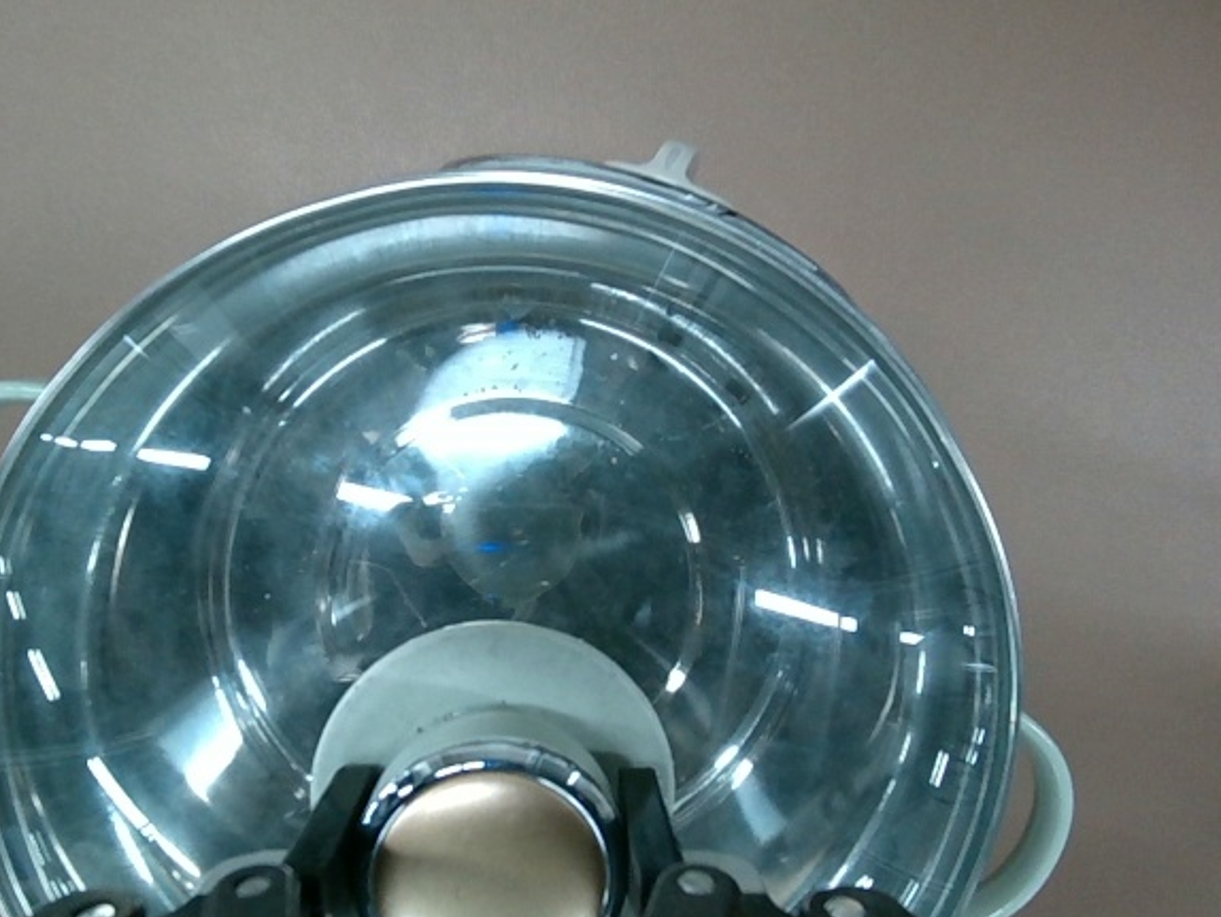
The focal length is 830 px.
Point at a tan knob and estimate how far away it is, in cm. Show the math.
Position in the image: (490, 862)
Opposite edges: (373, 880), (605, 880)
Span in pixels = 605 - 373 = 232 px
Real span ≈ 3.6 cm
Distance = focal length × real span / span in pixels = 830 × 3.6 / 232 = 12.9 cm
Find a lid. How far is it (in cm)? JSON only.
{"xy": [547, 394], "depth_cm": 18.8}
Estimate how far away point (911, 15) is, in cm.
29.6
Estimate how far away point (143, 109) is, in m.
0.292
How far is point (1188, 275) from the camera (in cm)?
31.6
